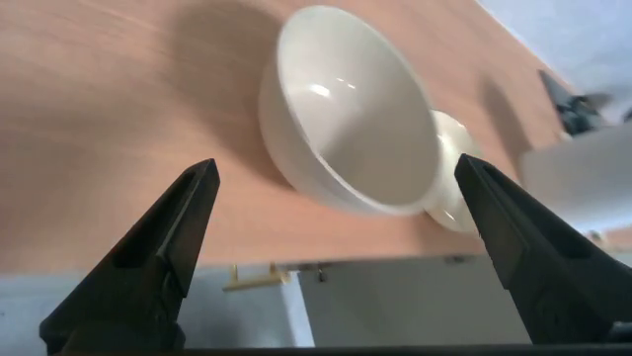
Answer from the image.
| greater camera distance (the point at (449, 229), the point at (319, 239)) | the point at (449, 229) |
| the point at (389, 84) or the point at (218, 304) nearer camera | the point at (389, 84) |
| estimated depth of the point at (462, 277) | 574 millimeters |
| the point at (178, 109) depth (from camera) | 199 millimeters |
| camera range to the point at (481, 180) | 111 millimeters |
